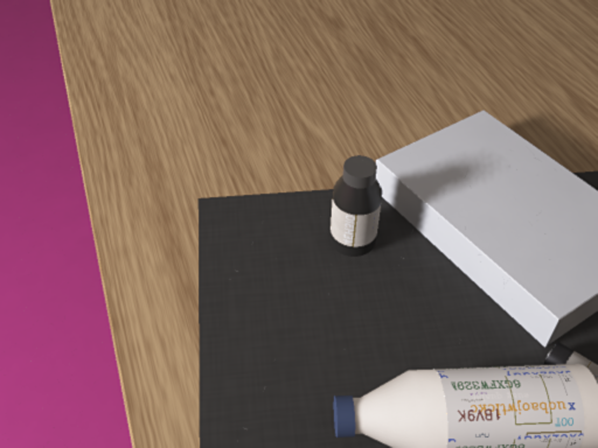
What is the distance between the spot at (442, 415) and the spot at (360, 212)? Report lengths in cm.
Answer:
20.3
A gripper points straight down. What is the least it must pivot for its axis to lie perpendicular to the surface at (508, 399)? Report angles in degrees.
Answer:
14
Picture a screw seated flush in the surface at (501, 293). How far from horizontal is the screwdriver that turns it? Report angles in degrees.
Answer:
0
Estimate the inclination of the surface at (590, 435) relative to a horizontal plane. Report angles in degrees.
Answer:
67
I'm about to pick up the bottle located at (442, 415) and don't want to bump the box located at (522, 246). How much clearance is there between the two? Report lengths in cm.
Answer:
4.1
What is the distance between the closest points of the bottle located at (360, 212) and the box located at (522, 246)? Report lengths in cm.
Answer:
4.0
